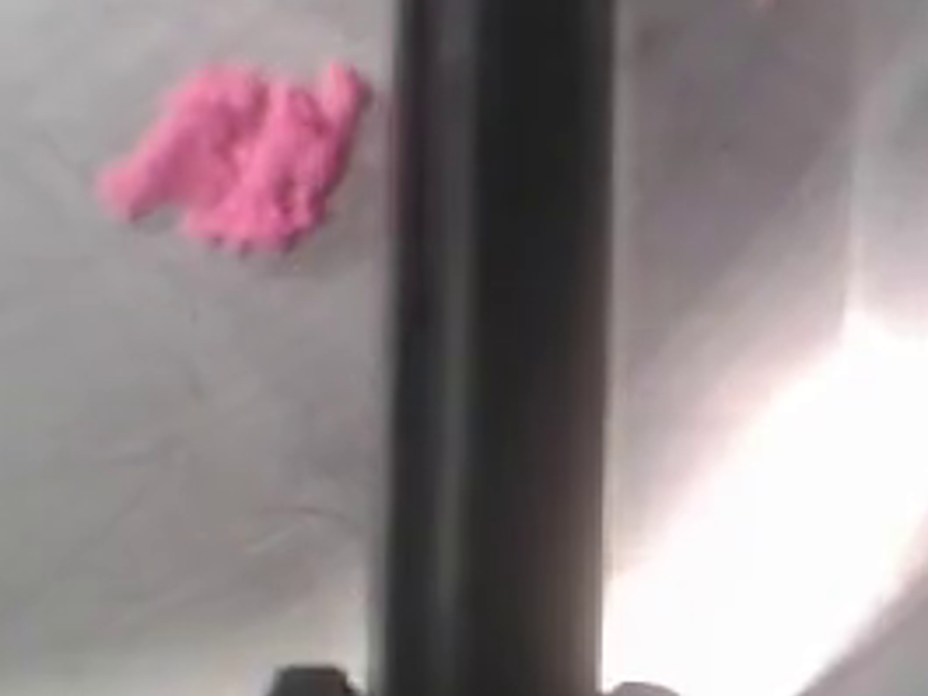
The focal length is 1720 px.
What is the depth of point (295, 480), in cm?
13.8
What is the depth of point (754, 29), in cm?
12.5
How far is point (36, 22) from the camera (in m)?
0.128
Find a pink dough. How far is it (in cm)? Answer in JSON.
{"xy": [246, 155], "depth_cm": 13.0}
